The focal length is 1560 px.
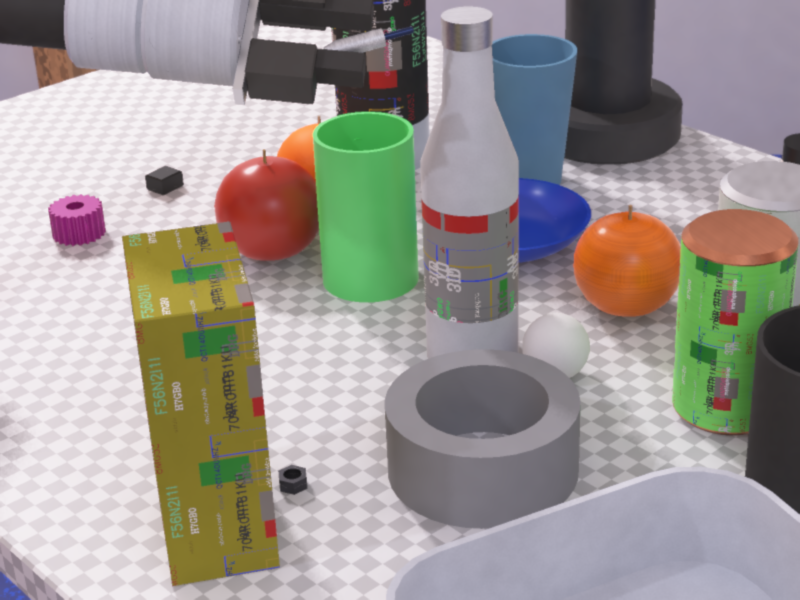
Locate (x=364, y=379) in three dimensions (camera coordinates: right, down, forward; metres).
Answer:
(-0.023, 0.051, 1.001)

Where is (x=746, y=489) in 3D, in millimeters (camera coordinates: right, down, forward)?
(176, 96, 791)

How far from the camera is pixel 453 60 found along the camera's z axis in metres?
0.911

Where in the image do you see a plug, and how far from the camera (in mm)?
(367, 40), 882 mm

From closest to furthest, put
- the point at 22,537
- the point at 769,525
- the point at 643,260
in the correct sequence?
the point at 769,525, the point at 22,537, the point at 643,260

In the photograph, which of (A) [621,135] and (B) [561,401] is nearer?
(B) [561,401]

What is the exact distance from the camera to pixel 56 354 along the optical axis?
3.418 feet

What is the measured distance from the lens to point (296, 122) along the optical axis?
1.368m

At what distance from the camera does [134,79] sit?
1.472 metres

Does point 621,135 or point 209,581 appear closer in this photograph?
point 209,581

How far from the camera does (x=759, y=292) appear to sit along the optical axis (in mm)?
879

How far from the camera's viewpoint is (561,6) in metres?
3.315

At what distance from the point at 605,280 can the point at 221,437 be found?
1.092 ft

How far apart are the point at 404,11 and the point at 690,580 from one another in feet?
1.824

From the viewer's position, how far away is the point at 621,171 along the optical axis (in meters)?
1.256

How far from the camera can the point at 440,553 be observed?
751 mm

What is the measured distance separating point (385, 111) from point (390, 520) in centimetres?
45.5

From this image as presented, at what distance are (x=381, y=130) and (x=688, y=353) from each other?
29.3 centimetres

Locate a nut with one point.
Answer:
(292, 479)
